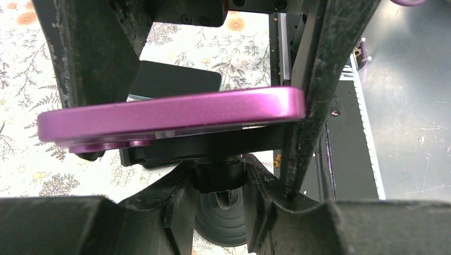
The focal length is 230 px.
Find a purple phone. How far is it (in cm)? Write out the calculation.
Position in the image: (93, 128)
Endpoints: (38, 134), (303, 105)
Apparent size = sqrt((303 - 38)**2 + (134 - 105)**2) = 267 px
Physical size ~ 6.7 cm
Depth = focal length * physical size / apparent size = 230 * 6.7 / 267 = 5.8 cm
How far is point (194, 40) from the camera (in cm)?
42.1
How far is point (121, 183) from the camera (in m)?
0.307
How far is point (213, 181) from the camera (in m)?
0.112
